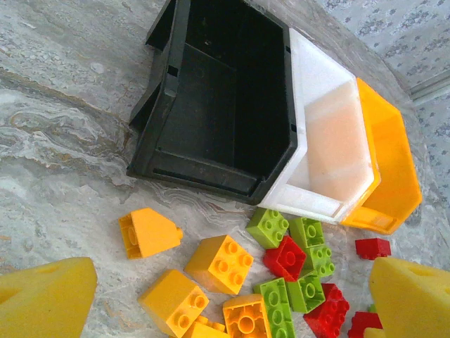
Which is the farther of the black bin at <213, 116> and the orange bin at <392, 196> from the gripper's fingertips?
the orange bin
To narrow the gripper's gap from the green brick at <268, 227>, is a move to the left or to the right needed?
right
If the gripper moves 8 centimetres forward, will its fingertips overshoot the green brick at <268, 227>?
no
